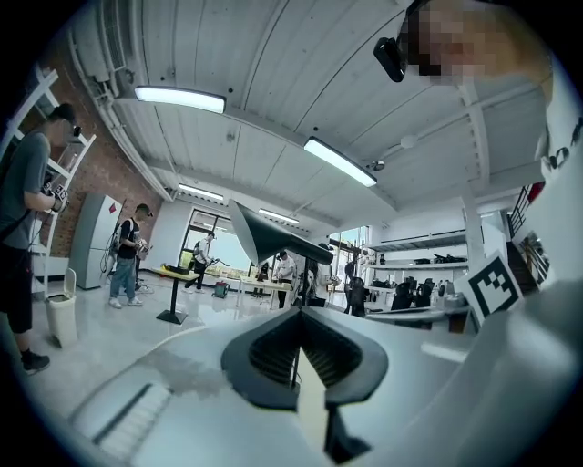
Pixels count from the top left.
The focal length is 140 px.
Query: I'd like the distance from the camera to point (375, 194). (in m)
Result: About 2.062 meters.
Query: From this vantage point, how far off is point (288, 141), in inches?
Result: Around 54.6 inches.
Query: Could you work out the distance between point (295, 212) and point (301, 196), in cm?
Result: The distance is about 48.6 centimeters.
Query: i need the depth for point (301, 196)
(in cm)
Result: 295.8 centimeters, roughly.
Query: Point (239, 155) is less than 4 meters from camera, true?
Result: yes
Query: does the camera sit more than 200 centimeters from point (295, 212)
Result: yes
